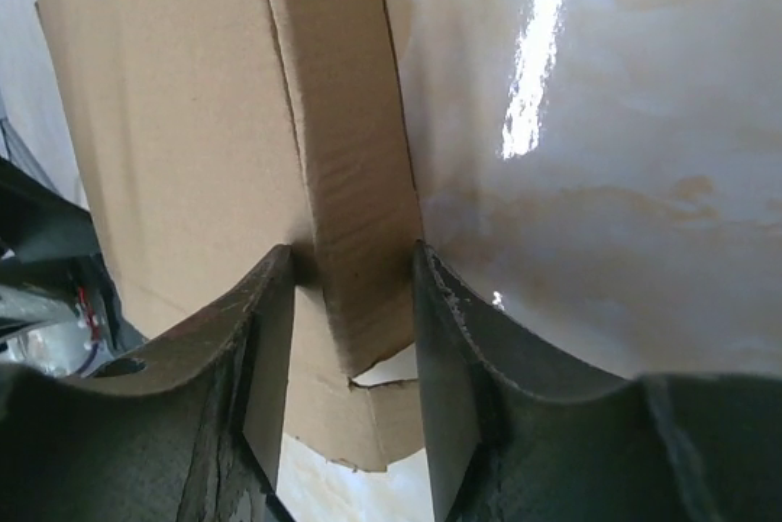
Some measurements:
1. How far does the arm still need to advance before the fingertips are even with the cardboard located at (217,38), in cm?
4.3
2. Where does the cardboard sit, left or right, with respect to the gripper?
left
